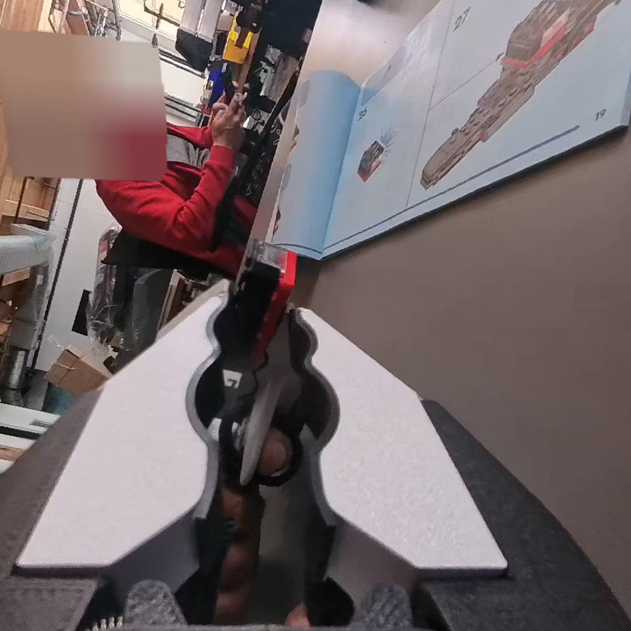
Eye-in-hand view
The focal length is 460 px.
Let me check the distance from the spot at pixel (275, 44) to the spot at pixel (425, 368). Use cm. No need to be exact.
261 cm
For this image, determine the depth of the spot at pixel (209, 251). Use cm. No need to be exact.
129 cm
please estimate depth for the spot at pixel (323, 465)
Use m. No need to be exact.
0.08 m
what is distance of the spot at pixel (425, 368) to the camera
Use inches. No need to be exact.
7 in
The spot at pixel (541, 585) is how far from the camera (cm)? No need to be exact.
6 cm
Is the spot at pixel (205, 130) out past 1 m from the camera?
yes
